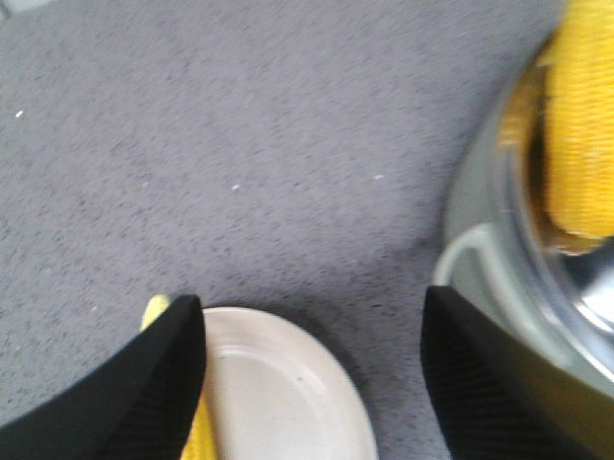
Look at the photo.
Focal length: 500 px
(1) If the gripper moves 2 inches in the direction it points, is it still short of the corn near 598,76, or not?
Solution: Yep
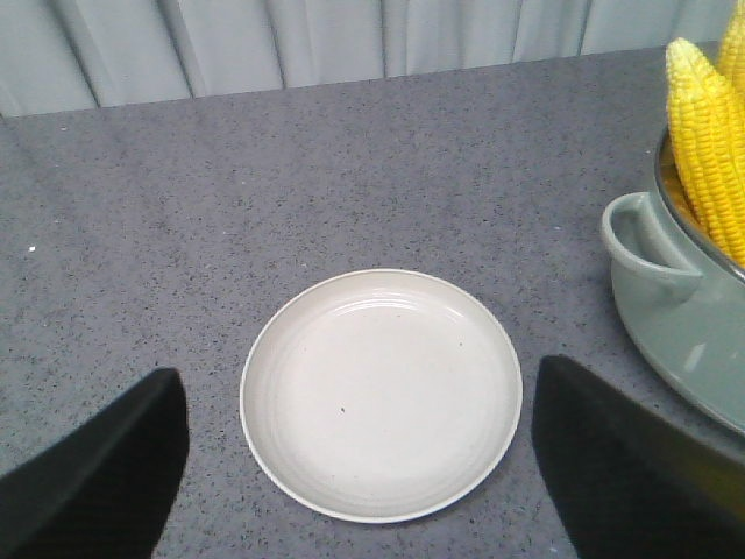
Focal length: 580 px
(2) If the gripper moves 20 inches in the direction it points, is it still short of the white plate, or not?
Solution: Nope
